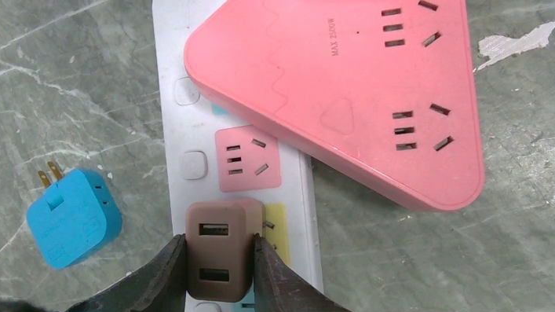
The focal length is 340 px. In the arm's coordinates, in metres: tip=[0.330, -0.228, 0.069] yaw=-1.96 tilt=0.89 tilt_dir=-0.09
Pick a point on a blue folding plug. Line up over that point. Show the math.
Blue folding plug: pixel (73, 215)
Going straight down, the gripper lands at: (264, 215)
Offset right in the image ≈ -0.133 m
Offset up in the image ≈ -0.006 m
Image right, in the arm's axes = (cos(yaw), sin(yaw)) = (cos(-1.96), sin(-1.96)) = (-0.379, -0.925)
Image up, in the arm's axes = (-sin(yaw), cos(yaw)) = (0.925, -0.379)
Move = offset right × image right + offset up × image up = -0.133 × (-0.379, -0.925) + (-0.006) × (0.925, -0.379) = (0.045, 0.125) m
Goal = tip + move = (0.330, -0.228) + (0.045, 0.125) = (0.375, -0.103) m
Length of the move = √(0.045² + 0.125²) = 0.133 m
Lined up to begin with (within 0.02 m)? 0.133 ≥ 0.02, so no
